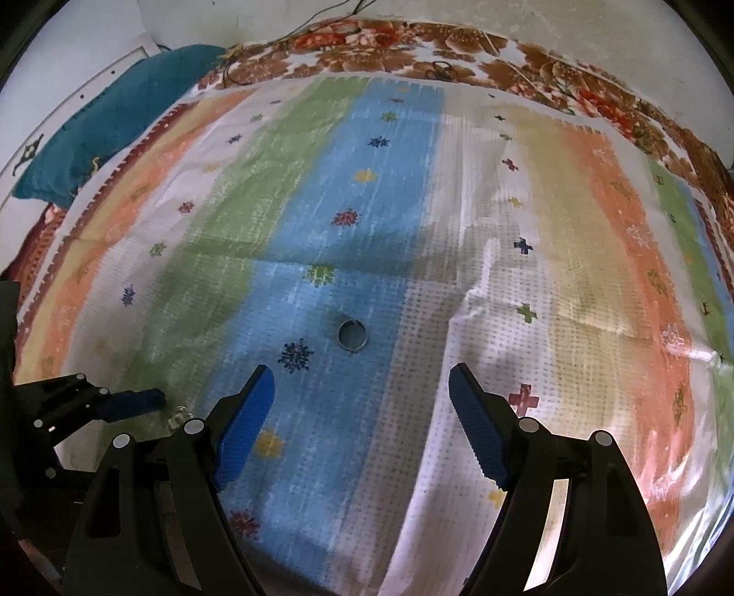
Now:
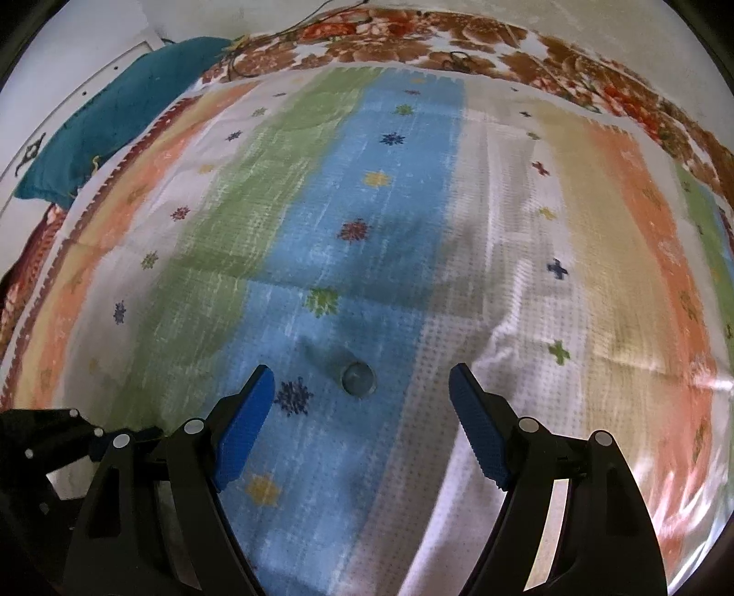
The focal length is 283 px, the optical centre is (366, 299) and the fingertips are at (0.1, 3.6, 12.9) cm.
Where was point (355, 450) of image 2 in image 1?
[351, 398]
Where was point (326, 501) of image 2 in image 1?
[326, 449]
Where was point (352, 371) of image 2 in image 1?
[347, 330]
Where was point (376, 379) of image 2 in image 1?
[368, 335]
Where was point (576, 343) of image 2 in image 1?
[542, 306]
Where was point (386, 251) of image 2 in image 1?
[373, 233]
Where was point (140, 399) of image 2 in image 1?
[149, 371]
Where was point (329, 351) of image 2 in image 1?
[327, 315]
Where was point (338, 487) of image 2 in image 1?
[337, 433]
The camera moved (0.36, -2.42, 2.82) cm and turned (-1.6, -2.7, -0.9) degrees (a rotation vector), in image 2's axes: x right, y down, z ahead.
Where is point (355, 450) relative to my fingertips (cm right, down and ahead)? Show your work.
In image 1: (351, 398)
Lens distortion: too large to triangulate
Depth by eye ≈ 12.8 cm
Right of the camera ≈ -0.6 cm
Down from the camera ≈ 7.6 cm
Offset = (right, down, depth) − fingertips = (-0.6, 7.6, 12.8) − (0.1, 3.6, 12.9) = (-0.7, 4.0, -0.1) cm
Between the fingers? no
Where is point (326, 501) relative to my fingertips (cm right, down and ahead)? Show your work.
In image 1: (326, 449)
Lens distortion: too large to triangulate
Depth by eye ≈ 11.6 cm
Right of the camera ≈ -2.0 cm
Down from the camera ≈ 10.3 cm
Offset = (right, down, depth) − fingertips = (-2.0, 10.3, 11.6) − (0.1, 3.6, 12.9) = (-2.1, 6.7, -1.3) cm
Between the fingers? no
